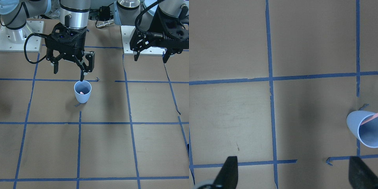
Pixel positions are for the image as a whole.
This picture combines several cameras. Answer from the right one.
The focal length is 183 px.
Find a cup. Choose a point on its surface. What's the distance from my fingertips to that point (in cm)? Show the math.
Where the fingertips would meet: pixel (291, 160), depth ~ 16.0 cm
Cup: pixel (371, 130), depth ~ 47.9 cm
Ahead = object depth - fingertip depth = 47.9 - 16.0 = 31.9 cm
Right of the fingertips ~ 23.3 cm
Down from the fingertips ~ 3.4 cm
Distance = sqrt(ahead**2 + right**2 + down**2) = sqrt(31.9**2 + 23.3**2 + 3.4**2) = 39.6 cm
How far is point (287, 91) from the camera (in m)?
0.508
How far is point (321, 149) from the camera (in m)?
0.526
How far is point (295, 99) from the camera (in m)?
0.511
